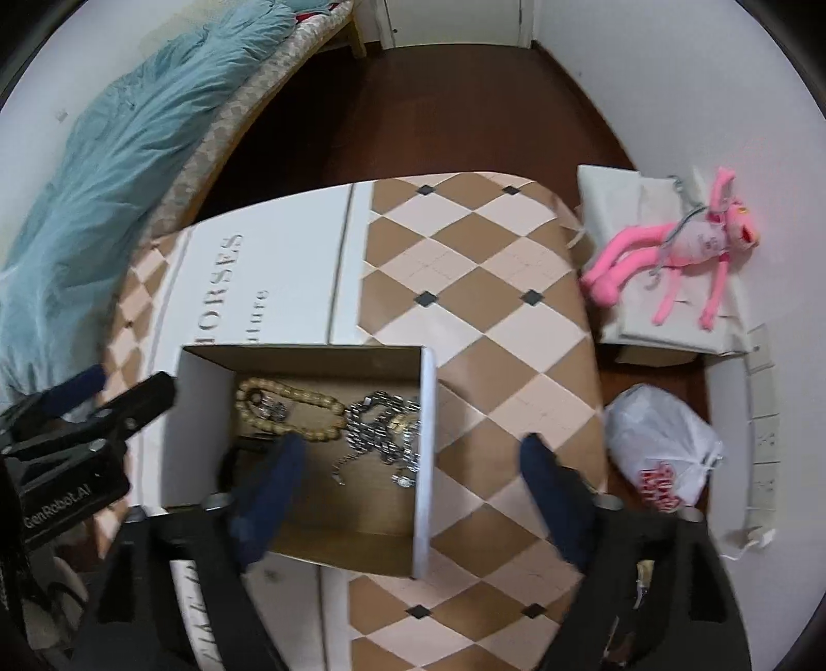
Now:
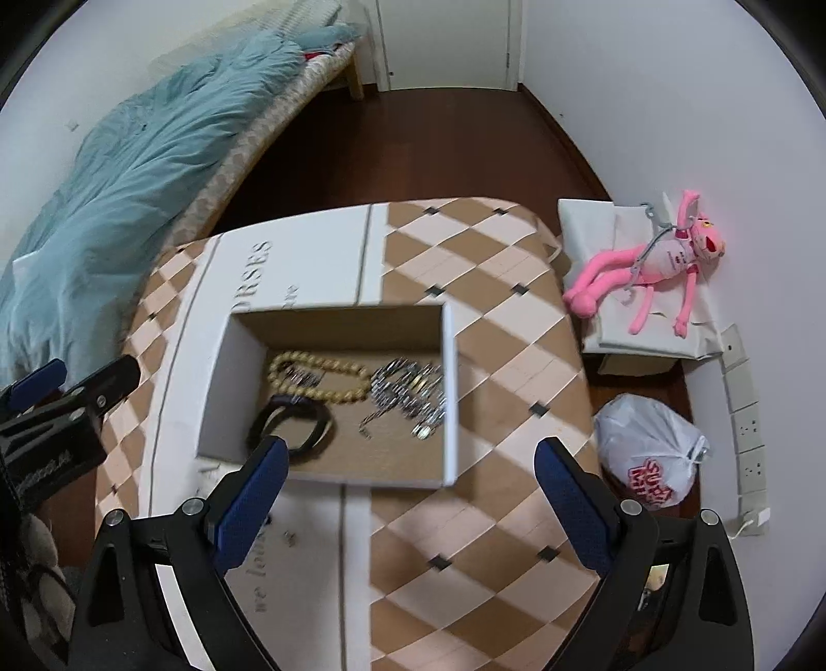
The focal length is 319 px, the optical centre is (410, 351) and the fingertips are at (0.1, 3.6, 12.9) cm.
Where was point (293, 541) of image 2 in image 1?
[275, 578]
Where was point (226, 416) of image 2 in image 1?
[191, 459]
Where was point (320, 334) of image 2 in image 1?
[287, 364]
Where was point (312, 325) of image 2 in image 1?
[276, 356]
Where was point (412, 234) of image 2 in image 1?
[401, 220]
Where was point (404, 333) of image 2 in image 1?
[382, 368]
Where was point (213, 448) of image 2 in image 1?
[181, 495]
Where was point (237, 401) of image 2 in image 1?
[203, 436]
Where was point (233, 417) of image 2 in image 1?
[200, 457]
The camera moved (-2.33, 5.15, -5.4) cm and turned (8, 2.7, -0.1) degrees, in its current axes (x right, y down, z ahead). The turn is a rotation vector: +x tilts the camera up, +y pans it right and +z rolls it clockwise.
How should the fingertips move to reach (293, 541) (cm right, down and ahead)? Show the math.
In image 1: (275, 578)
Lens distortion: too large to triangulate
Depth ≈ 21.0 cm
Right of the camera ≈ -9.4 cm
Down from the camera ≈ 15.2 cm
From the fingertips = (right, down, depth) - fingertips = (-9.4, 15.2, 21.0) - (0.1, 3.6, 12.9) = (-9.5, 11.6, 8.1) cm
If I closed now, would that point be between the fingertips? no
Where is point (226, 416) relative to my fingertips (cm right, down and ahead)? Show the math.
In image 1: (191, 459)
Lens distortion: too large to triangulate
Depth ≈ 21.6 cm
Right of the camera ≈ -14.4 cm
Down from the camera ≈ 5.1 cm
From the fingertips = (right, down, depth) - fingertips = (-14.4, 5.1, 21.6) - (0.1, 3.6, 12.9) = (-14.5, 1.5, 8.7) cm
If I closed now, would that point be between the fingertips? no
